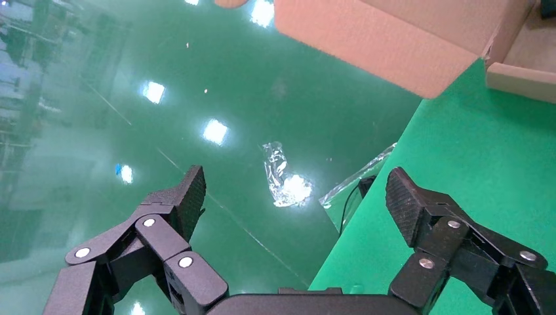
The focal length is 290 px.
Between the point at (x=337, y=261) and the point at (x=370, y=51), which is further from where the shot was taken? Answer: the point at (x=337, y=261)
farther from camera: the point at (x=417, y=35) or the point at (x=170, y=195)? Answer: the point at (x=417, y=35)
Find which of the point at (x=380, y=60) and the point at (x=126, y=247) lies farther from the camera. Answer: the point at (x=380, y=60)
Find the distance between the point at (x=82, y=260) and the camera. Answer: roughly 0.089 metres
